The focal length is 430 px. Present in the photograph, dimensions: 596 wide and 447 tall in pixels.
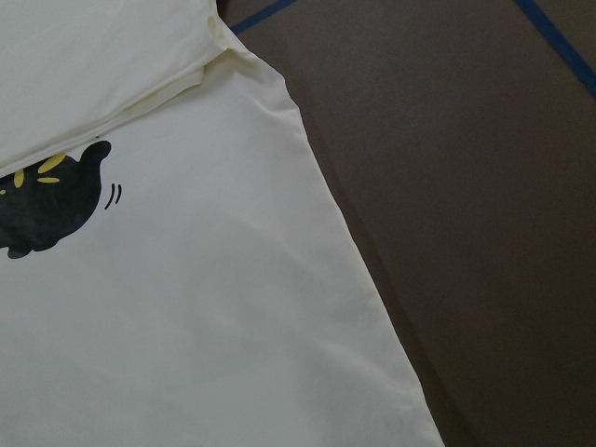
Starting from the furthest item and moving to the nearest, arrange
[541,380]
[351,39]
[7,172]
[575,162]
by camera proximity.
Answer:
1. [7,172]
2. [351,39]
3. [575,162]
4. [541,380]

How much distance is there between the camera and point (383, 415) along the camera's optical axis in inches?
9.36

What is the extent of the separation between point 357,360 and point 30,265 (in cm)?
26.4

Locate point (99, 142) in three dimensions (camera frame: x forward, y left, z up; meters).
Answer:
(0.354, 0.164, 0.066)

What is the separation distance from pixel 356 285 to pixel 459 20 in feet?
0.654

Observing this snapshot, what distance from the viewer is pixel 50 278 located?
0.328m

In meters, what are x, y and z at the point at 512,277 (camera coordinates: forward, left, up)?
(0.245, -0.121, -0.031)

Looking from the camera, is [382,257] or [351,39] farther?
[351,39]

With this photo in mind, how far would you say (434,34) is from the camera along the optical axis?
302 millimetres

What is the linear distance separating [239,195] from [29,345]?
0.192 metres

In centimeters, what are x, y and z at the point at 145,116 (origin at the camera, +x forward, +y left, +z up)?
(34.9, 12.4, 8.5)

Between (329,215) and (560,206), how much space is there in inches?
5.33

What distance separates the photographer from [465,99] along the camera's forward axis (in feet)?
0.927

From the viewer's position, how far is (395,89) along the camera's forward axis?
0.298 m

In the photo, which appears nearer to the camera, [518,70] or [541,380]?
[541,380]

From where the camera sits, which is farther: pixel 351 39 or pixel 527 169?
pixel 351 39

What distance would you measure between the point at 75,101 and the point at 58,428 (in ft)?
0.854

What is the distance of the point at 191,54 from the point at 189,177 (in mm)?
110

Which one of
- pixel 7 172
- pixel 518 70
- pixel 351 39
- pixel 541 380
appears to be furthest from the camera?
pixel 7 172

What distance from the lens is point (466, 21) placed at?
298 millimetres

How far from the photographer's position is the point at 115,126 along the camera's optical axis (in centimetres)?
35.4

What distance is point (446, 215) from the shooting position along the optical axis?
265mm

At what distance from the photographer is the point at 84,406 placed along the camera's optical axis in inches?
11.46
